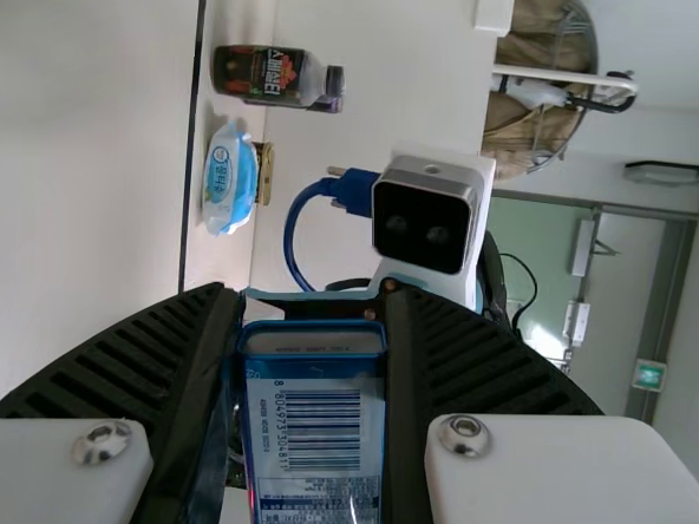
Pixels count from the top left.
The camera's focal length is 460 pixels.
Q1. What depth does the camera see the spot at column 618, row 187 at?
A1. The spot at column 618, row 187 sits 252 centimetres from the camera.

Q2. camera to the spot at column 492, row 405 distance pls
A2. The image puts the spot at column 492, row 405 at a depth of 8 centimetres.

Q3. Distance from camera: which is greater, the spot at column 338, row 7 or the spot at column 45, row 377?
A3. Of the spot at column 338, row 7 and the spot at column 45, row 377, the one sitting further away is the spot at column 338, row 7.

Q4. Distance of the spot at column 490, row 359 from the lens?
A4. The spot at column 490, row 359 sits 9 centimetres from the camera.

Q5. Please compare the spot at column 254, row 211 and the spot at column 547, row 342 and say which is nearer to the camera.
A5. Of the spot at column 254, row 211 and the spot at column 547, row 342, the lower depth value goes to the spot at column 254, row 211.

